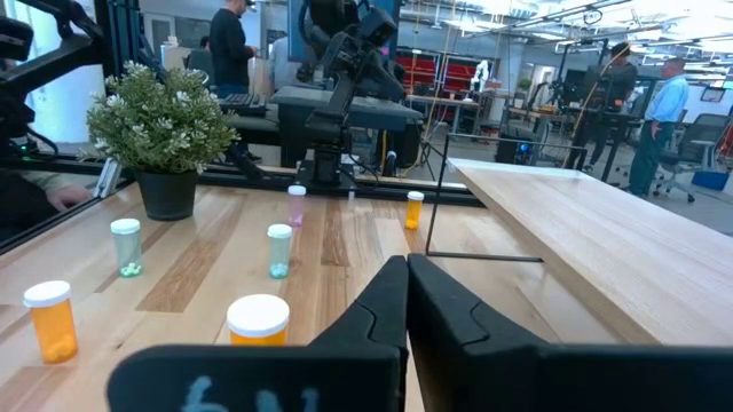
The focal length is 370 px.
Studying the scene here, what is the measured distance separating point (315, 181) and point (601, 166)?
417.0 cm

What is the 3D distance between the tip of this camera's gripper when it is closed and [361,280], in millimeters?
362

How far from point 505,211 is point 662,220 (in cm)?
16.0

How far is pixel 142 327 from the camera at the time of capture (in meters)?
0.339

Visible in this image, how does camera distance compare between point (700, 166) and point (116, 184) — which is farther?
point (700, 166)

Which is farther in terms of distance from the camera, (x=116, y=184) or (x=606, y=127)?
(x=606, y=127)

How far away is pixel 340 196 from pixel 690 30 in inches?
197.83

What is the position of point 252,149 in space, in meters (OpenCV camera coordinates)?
(-0.362, -0.185, 1.126)

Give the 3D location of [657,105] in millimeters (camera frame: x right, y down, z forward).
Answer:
(2679, -976, 3433)

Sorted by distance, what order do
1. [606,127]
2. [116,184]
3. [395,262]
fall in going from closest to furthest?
[395,262]
[116,184]
[606,127]

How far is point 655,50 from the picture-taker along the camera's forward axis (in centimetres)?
403.1

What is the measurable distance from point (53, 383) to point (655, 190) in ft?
15.989

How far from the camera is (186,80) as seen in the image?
508mm

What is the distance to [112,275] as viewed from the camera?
41.1 cm

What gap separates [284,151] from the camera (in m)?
1.103

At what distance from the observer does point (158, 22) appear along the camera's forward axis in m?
3.881

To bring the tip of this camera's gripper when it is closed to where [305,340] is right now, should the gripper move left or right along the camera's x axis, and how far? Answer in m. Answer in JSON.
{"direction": "left", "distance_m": 0.073}

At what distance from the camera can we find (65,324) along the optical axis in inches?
11.40

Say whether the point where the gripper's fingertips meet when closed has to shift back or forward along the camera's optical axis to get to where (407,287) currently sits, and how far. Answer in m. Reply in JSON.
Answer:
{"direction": "back", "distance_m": 0.027}

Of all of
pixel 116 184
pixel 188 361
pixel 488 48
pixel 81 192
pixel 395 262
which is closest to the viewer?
pixel 188 361

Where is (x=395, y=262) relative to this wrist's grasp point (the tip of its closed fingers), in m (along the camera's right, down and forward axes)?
(-0.004, -0.004, -0.010)

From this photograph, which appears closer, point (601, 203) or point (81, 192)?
point (601, 203)

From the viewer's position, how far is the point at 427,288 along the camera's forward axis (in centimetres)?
8.1

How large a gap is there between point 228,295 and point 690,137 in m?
5.132

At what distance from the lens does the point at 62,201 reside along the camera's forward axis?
1.852 feet

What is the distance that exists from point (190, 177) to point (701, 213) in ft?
14.775

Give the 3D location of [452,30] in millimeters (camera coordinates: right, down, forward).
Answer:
(904, -1999, 4099)
